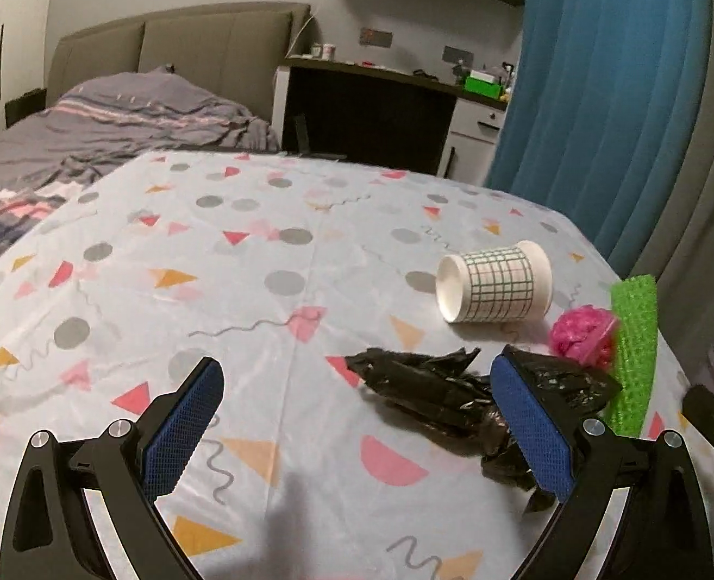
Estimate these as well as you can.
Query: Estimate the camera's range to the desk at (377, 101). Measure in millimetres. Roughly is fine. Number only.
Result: 1270
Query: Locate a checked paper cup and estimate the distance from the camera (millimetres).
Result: (495, 288), 221 millimetres
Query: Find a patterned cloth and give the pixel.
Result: (263, 303)
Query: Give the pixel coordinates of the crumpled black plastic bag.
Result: (432, 395)
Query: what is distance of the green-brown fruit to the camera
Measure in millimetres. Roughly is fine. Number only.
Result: not in frame
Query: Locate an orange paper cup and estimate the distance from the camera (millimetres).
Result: orange paper cup not found
